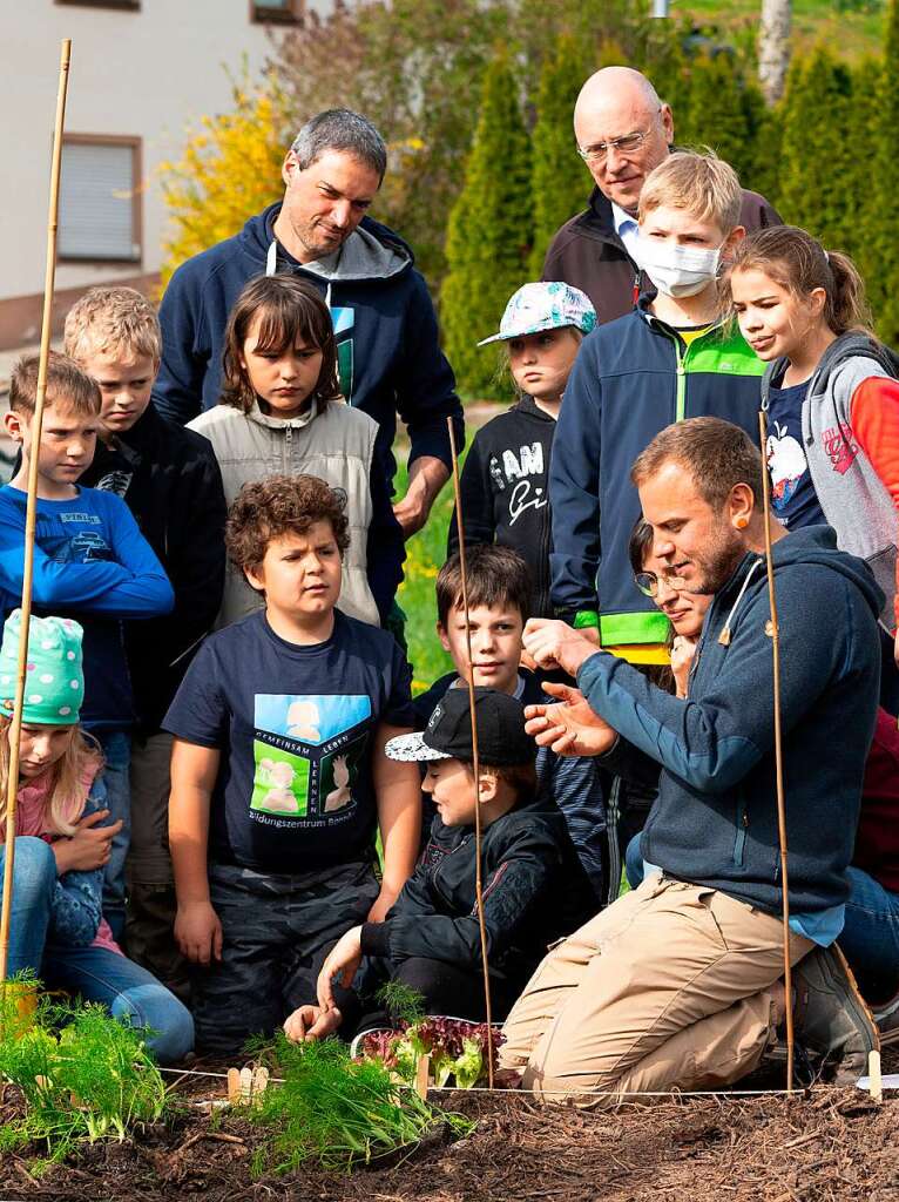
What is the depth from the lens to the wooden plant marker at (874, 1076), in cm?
670.3
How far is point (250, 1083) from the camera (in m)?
6.668
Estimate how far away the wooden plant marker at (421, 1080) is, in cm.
661.3
